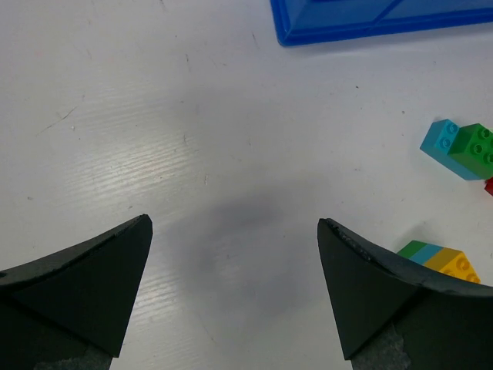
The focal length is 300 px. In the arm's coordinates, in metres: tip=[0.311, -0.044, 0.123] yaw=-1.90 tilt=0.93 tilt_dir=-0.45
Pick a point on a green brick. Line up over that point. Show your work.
Green brick: at (471, 149)
Spot straight below the gripper: (217, 212)
Offset right in the image ≈ 0.221 m
Offset up in the image ≈ 0.058 m
Image right, in the arm's axes = (cos(yaw), sin(yaw)) = (cos(-1.90), sin(-1.90)) = (-0.323, -0.946)
Image up, in the arm's axes = (-sin(yaw), cos(yaw)) = (0.946, -0.323)
Move = offset right · image right + offset up · image up = 0.221 · (-0.323, -0.946) + 0.058 · (0.946, -0.323) = (-0.017, -0.228) m
New position = tip + move = (0.311, -0.044) + (-0.017, -0.228) = (0.294, -0.272) m
Length of the move = √((-0.017)² + (-0.228)²) = 0.229 m
Lined up before moving (within 0.02 m)? 0.229 ≥ 0.02, so no
